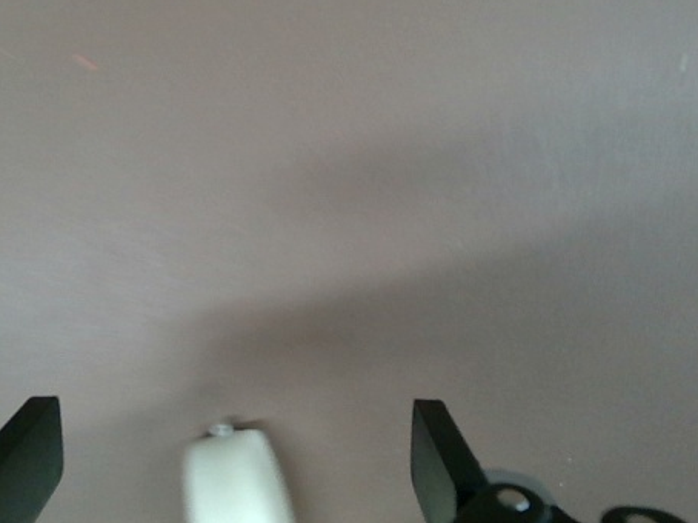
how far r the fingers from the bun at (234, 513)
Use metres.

0.089 m.

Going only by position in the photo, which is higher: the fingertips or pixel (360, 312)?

Pixel (360, 312).

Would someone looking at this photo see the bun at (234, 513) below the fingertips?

Yes.

